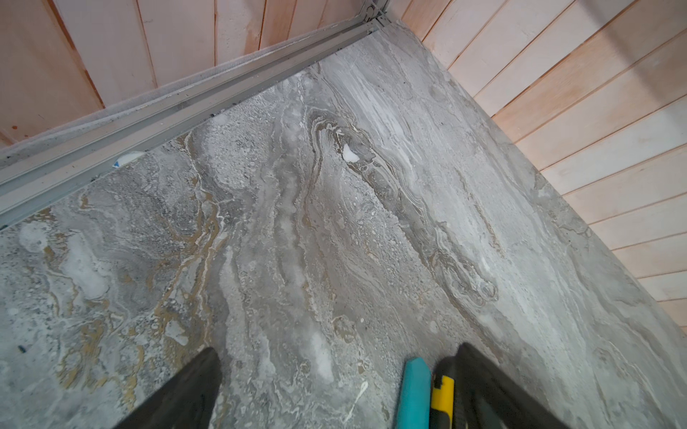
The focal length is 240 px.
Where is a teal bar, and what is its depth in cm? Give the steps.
Location: (416, 388)
Edge pixels: (400, 392), (430, 394)
Apparent size = √((430 - 400)² + (394 - 392)²) = 30 px
Real size ≈ 2.5 cm
Distance = focal length × real size / apparent size = 240 × 2.5 / 30 = 20.0 cm
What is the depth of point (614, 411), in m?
0.296
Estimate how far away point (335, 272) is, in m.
0.207
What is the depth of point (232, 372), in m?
0.154
